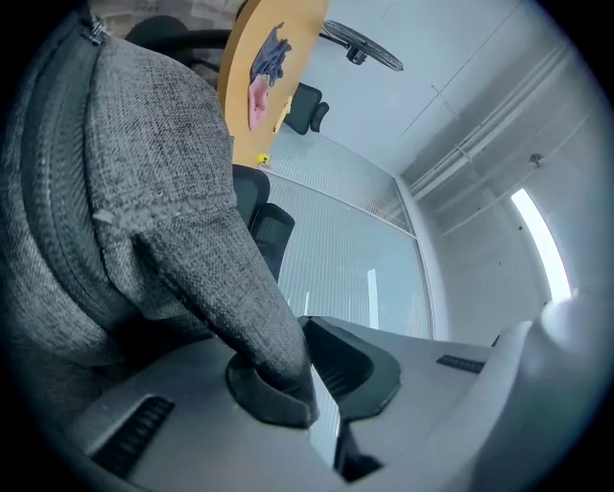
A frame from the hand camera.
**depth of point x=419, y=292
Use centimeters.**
Roughly 105.2 cm

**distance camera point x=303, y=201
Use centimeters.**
Roughly 92.3 cm

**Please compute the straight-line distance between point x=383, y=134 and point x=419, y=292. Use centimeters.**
Roughly 188.7 cm

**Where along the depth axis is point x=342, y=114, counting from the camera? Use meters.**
Roughly 1.317 m

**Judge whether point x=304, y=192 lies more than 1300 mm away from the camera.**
Nope

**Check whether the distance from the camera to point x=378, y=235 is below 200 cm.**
Yep

